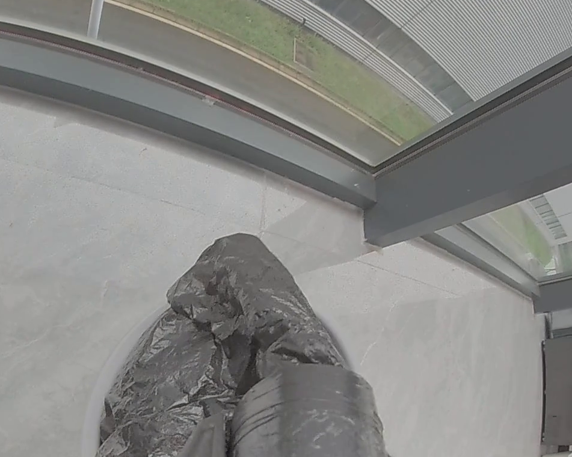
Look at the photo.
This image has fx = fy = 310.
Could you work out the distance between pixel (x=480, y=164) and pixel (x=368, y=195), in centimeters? 23.2 cm
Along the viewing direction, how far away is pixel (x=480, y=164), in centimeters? 51.4 cm
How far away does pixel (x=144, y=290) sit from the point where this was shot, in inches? 15.1 in
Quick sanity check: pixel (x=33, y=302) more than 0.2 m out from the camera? Yep
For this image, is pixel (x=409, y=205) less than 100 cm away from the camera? Yep
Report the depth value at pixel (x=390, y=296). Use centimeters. 69.8 cm
